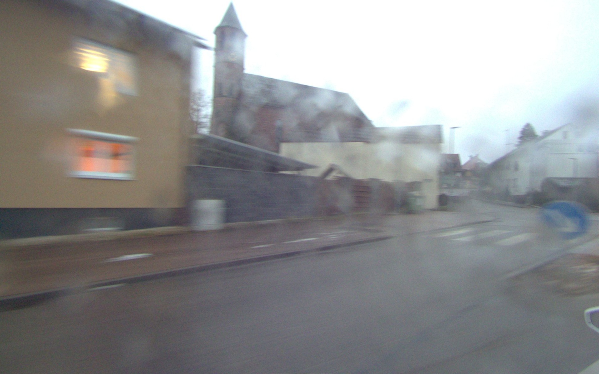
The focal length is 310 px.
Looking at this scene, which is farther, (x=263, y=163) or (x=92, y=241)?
(x=263, y=163)

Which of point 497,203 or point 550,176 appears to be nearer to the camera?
point 497,203

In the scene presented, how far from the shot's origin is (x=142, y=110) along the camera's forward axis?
9.60 metres

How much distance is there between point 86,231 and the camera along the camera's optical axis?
855 cm

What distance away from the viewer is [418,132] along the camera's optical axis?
2599 cm

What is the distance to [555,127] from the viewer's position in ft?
125

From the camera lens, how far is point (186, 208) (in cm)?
1032

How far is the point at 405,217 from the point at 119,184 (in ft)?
38.8

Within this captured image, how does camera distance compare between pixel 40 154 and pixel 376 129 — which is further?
pixel 376 129

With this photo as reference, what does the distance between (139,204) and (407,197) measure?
1466 centimetres

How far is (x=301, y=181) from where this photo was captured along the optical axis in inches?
531

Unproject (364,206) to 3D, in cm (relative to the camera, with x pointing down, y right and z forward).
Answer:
(92, 347, 1695)

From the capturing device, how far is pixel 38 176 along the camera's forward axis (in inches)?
312

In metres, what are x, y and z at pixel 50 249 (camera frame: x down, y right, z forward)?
(1.52, -6.64, 8.12)

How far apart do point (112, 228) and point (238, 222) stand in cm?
395

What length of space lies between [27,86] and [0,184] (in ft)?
8.00

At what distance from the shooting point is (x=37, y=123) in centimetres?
791

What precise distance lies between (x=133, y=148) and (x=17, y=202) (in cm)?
302

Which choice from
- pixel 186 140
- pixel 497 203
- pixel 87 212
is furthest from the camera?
pixel 186 140

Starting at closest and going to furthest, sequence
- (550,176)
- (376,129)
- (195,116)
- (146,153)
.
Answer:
(146,153), (195,116), (376,129), (550,176)

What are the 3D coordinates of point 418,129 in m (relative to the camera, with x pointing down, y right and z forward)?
(-4.98, 10.10, 26.48)

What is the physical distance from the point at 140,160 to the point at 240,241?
4414 mm

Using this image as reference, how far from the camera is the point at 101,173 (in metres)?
8.98
